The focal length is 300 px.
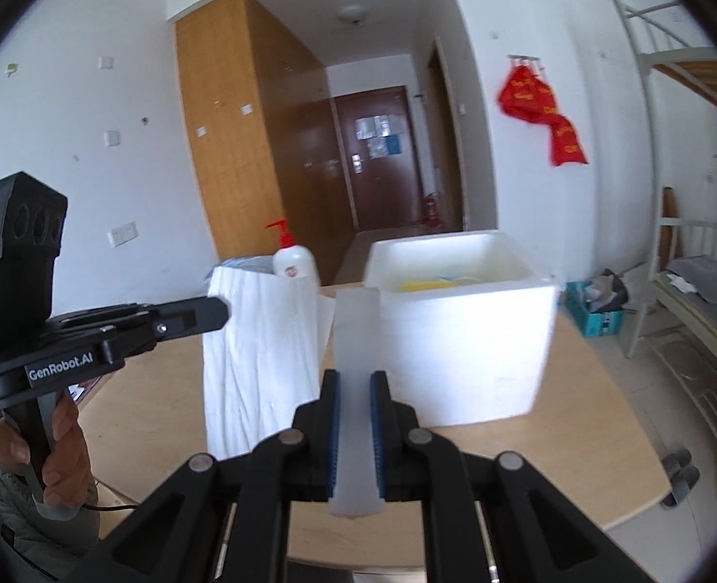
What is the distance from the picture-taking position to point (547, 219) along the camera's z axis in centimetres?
148.3

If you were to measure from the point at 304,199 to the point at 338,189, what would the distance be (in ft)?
4.392

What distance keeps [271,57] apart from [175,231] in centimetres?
143.5

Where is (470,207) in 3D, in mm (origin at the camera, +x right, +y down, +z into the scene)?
(863, -653, 2123)

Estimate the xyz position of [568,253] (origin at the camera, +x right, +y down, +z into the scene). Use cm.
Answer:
(134.2, -25.1, 154.8)

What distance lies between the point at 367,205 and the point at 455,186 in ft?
5.281

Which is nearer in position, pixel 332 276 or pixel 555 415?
pixel 555 415

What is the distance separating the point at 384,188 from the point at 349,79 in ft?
5.615

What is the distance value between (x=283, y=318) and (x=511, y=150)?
1.679 meters

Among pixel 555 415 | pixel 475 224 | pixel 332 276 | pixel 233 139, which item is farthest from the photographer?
pixel 332 276

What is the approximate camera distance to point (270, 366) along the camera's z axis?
0.163m

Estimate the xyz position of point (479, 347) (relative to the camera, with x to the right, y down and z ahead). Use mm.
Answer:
(105, 48, 241)

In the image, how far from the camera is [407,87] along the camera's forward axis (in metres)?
3.363

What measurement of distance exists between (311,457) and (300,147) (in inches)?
96.77

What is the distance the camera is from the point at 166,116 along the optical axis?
4.458ft

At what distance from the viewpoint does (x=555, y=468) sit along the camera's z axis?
0.673ft

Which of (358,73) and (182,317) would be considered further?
(358,73)

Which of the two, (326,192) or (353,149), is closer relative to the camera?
(326,192)

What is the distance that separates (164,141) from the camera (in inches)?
54.23

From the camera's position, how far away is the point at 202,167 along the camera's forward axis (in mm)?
1682

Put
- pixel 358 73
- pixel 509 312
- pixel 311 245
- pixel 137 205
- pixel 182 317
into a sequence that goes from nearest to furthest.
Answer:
pixel 182 317 → pixel 509 312 → pixel 137 205 → pixel 311 245 → pixel 358 73

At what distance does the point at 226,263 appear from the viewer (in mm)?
1920

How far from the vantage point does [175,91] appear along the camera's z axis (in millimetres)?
1395
